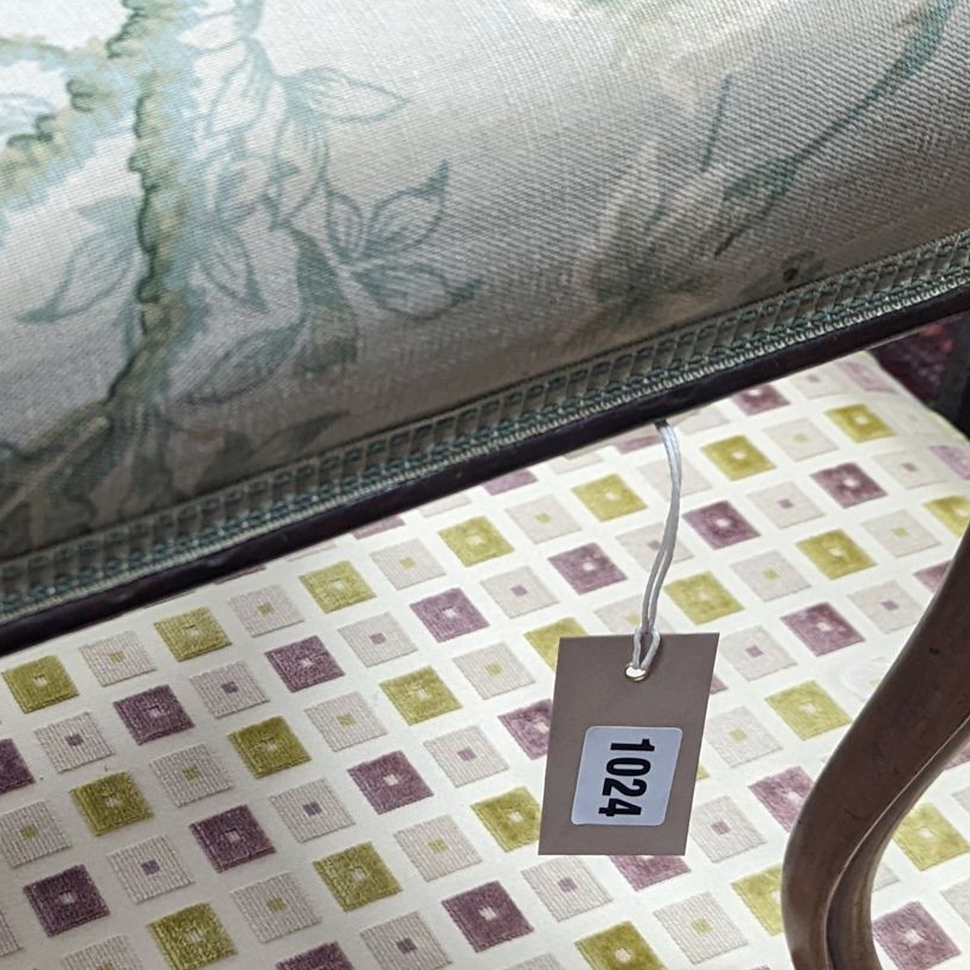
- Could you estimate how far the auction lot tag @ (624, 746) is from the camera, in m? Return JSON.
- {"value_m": 1.013}
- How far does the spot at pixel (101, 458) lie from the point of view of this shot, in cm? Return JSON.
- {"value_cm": 78.6}
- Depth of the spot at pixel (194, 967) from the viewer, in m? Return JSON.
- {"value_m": 1.256}
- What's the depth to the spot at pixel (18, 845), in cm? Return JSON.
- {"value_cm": 130.8}
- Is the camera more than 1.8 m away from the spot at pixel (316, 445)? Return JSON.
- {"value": false}
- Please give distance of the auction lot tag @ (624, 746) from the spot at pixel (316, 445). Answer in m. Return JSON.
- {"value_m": 0.233}
